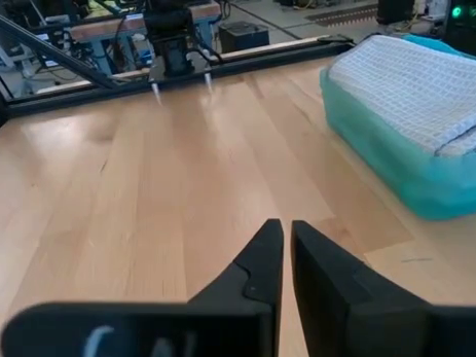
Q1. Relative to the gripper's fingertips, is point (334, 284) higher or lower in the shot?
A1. lower

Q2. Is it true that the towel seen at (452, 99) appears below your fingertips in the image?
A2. no

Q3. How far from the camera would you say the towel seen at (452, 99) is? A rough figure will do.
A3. 29 cm

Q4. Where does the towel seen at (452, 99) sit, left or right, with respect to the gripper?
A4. right

